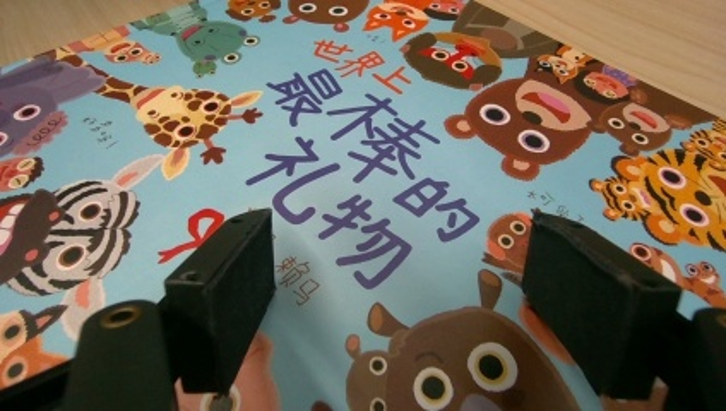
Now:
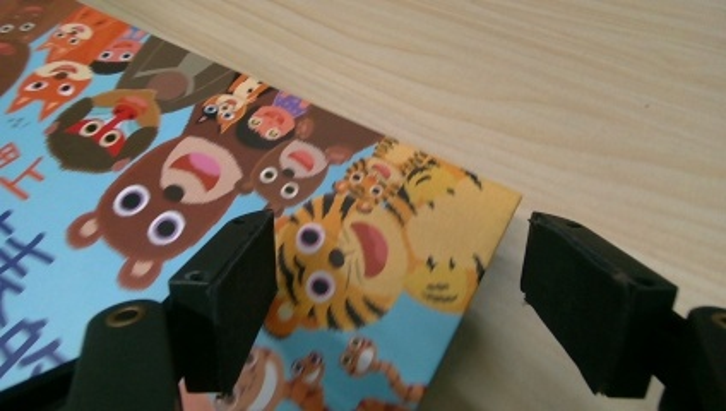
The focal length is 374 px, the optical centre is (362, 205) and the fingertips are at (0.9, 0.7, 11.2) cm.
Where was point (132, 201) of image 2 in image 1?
[496, 115]
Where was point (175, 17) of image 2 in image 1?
out of view
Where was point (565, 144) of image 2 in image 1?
out of view
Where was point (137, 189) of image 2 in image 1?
[497, 107]
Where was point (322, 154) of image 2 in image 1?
[663, 119]
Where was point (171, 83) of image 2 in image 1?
[501, 37]
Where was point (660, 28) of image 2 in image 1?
out of view
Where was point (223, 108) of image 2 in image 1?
[556, 66]
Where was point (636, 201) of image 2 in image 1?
out of view
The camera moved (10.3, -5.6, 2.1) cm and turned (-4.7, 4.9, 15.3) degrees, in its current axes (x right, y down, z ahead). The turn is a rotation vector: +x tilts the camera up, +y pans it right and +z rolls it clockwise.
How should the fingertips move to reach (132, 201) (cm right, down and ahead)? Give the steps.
Same point in image 1: (496, 115)
Lens distortion: small
With the camera's turn undone = (496, 115) rotated by (4.7, -4.9, -15.3) degrees = (432, 56)
Parallax in x = 432 - 132 = 300 px
Pixels from centre = 432 - 362 = 70 px
Depth = (focal length * move right - pixels from centre * move ahead) / parallax = (374 * 10.3 - 70 * 2.1) / 300 = (3852.2 - 147) / 300 = 3705.2 / 300 = 12.4 cm
Right of the camera = (x - centre x) * depth / focal length = (132 - 362) * 12.4 / 374 = -7.6 cm
Down from the camera = (y - centre y) * depth / focal length = (201 - 205) * 12.4 / 374 = -0.1 cm
From the fingertips = (right, down, depth) - fingertips = (-7.6, -0.1, 12.4) - (0.9, 0.7, 11.2) = (-8.5, -0.8, 1.2) cm
Is that point where the fingertips would close? no
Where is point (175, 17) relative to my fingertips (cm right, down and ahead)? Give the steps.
Same point in image 1: out of view, so can't triangulate
Estimated depth: about 22.5 cm
Right of the camera: about -11.4 cm
Down from the camera: about -11.4 cm
From the fingertips = (right, down, depth) - fingertips = (-11.4, -11.4, 22.5) - (0.9, 0.7, 11.2) = (-12.3, -12.1, 11.3) cm
Is that point where the fingertips would close? no
